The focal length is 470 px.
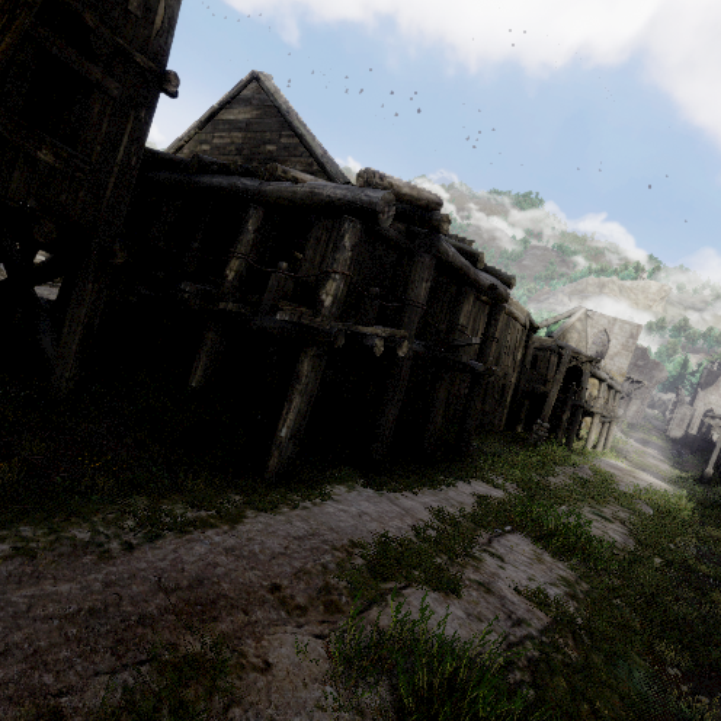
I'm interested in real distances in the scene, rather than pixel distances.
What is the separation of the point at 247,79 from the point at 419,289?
8.85 meters

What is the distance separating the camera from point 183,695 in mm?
3156

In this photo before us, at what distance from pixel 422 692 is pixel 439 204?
8.34 meters

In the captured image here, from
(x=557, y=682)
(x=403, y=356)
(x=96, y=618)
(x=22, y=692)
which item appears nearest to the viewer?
(x=22, y=692)

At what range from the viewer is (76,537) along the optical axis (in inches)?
176

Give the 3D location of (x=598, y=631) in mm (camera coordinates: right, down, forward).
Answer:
(2795, 3156, 5462)

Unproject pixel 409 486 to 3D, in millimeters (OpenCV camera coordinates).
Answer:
(890, 2215, 8342)

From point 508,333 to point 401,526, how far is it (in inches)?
593

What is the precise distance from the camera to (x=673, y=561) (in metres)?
9.71

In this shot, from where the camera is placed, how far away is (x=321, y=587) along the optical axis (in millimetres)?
4684

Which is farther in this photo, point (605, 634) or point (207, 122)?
point (207, 122)

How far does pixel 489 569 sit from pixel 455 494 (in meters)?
2.64

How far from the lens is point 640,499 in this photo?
15.7 metres

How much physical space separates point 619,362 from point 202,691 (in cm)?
4808

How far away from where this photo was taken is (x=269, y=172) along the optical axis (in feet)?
29.6

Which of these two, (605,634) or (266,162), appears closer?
(605,634)

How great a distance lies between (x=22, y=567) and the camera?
152 inches

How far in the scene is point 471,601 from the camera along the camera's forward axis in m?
5.30

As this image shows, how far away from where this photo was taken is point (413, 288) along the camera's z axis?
922 cm

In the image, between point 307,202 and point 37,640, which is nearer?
point 37,640

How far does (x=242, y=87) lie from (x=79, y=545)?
13077mm

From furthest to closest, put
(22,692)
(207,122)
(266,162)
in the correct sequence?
(207,122) → (266,162) → (22,692)

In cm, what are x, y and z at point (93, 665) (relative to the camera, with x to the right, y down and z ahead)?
(-176, 201, 322)
